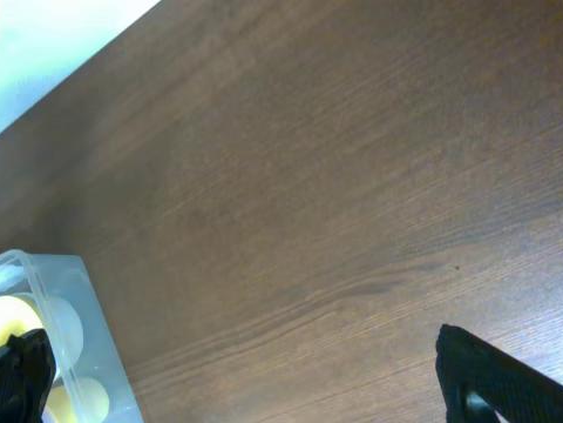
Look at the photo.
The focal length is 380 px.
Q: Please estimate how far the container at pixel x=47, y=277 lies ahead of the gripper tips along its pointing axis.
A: 27.3 centimetres
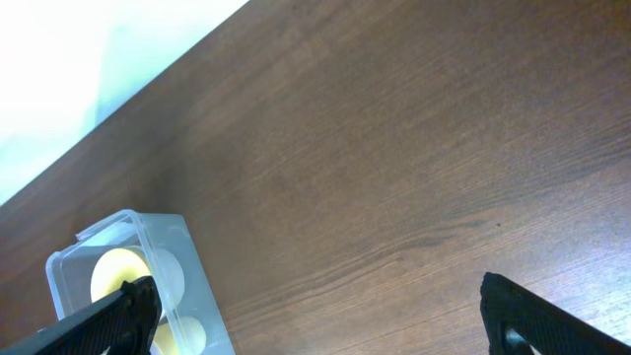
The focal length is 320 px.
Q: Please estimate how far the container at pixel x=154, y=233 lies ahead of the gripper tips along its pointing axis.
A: 27.4 centimetres
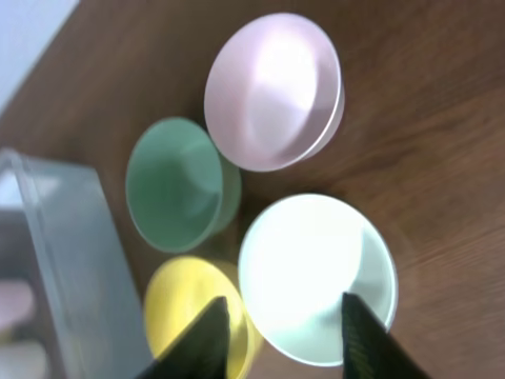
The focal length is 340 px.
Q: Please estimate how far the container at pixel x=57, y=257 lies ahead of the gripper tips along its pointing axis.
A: 20.0 centimetres
